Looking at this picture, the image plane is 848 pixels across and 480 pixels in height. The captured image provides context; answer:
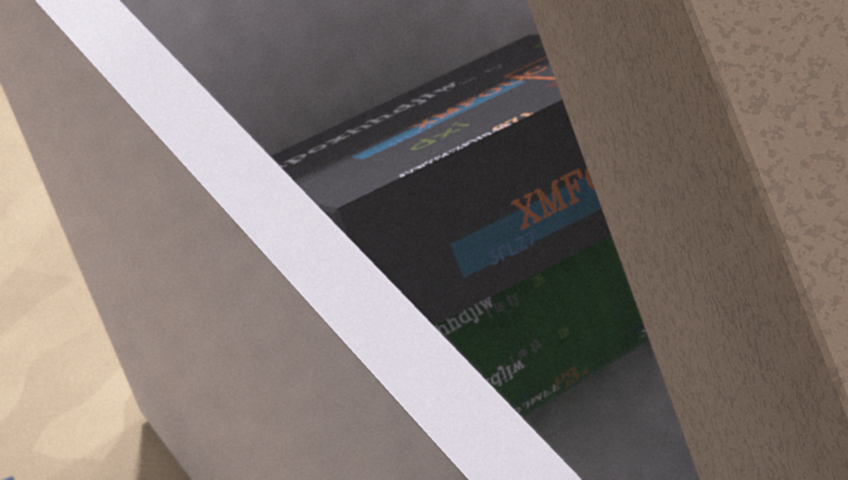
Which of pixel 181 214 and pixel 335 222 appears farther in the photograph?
pixel 335 222

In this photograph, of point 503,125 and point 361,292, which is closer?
point 361,292

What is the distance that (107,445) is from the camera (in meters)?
0.54

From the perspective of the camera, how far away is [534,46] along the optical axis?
0.47 meters

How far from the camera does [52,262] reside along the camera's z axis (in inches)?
23.18

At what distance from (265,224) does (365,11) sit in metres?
0.18

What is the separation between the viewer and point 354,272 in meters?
0.31

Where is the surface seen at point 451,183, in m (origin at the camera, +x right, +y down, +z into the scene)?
(0.005, -0.011, 0.402)

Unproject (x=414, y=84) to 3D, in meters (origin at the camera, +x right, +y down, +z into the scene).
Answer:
(-0.002, -0.037, 0.513)

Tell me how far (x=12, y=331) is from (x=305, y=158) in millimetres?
153

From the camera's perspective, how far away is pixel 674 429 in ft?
1.63

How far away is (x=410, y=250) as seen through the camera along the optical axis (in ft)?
1.31

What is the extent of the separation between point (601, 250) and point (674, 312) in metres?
0.15

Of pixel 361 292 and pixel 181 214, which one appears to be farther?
pixel 181 214

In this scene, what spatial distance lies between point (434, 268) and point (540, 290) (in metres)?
0.08

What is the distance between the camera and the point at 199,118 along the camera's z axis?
345 mm

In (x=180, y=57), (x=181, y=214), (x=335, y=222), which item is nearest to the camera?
(x=181, y=214)

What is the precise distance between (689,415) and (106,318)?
0.667 ft

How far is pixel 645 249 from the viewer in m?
0.34

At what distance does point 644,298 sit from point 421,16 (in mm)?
169

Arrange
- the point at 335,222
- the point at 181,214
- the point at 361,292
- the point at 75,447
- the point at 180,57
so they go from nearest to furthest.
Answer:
the point at 361,292 → the point at 181,214 → the point at 335,222 → the point at 180,57 → the point at 75,447

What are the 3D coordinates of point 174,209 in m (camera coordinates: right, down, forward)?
(-0.043, -0.005, 0.363)

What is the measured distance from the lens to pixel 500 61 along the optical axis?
0.47 m
